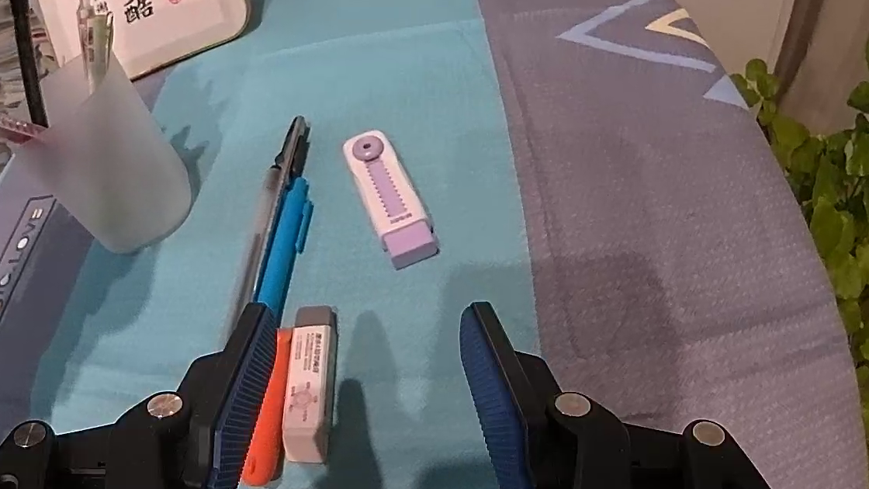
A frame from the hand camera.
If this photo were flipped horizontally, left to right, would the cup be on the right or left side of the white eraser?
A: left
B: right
B: right
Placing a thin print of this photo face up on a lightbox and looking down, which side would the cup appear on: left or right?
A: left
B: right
A: left
